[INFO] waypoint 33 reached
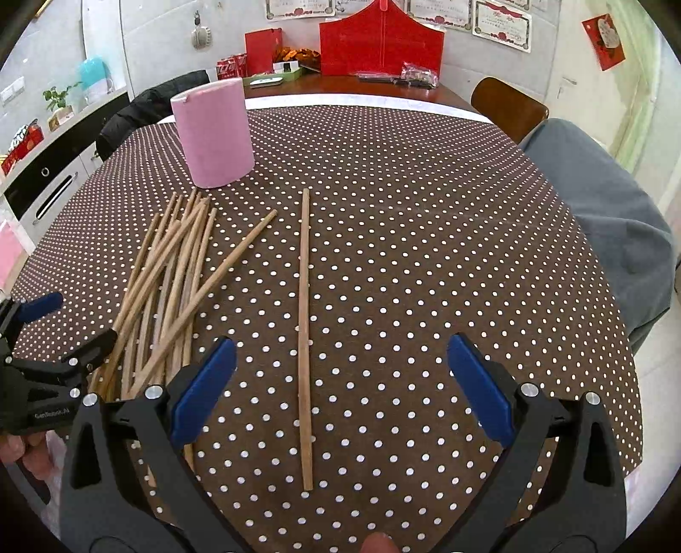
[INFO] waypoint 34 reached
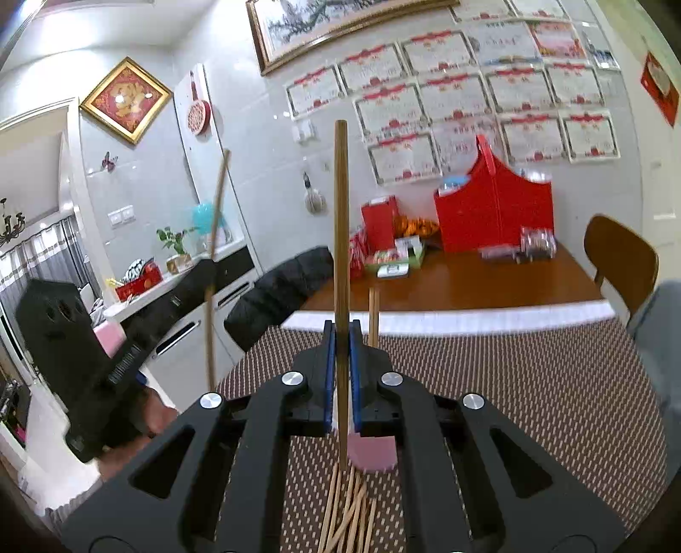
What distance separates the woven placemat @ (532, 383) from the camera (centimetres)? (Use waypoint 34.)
approximately 28.5 cm
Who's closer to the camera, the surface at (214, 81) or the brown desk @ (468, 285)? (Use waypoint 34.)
the brown desk @ (468, 285)
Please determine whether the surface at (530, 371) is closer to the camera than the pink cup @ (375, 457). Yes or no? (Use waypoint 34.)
no
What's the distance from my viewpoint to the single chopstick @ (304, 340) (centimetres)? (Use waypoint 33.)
approximately 14.6 cm
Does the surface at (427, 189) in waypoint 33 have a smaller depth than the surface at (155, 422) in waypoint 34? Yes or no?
no
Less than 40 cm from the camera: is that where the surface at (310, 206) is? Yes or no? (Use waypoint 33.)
yes
